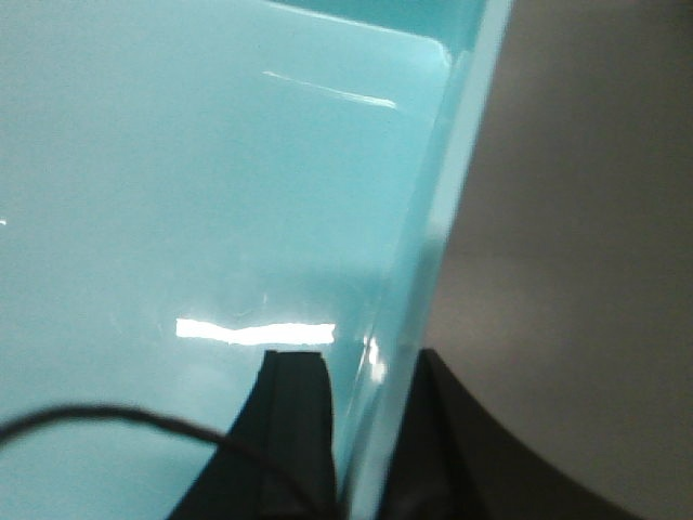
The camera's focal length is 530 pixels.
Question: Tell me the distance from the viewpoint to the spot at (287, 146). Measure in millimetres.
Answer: 186

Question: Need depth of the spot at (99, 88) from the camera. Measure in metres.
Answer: 0.198

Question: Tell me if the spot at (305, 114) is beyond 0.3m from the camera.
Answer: No.

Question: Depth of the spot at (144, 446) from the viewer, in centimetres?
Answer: 18.5

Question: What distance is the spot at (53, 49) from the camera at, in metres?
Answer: 0.203

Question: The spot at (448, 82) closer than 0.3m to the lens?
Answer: Yes.

